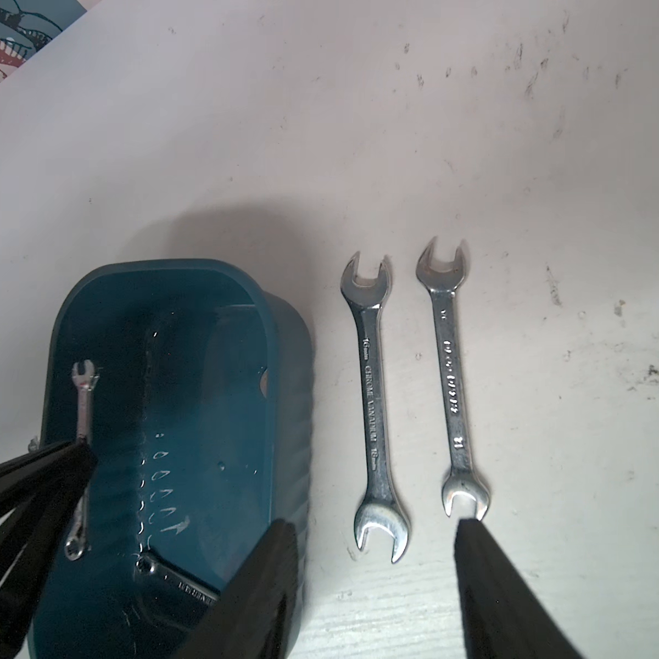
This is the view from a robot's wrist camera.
(1) How far must I push the gripper forward so the fingertips line up with the small wrench seen at (379, 513)? No need to be exact. Reply in plain English.
Solution: The small wrench seen at (379, 513) is 0.09 metres ahead.
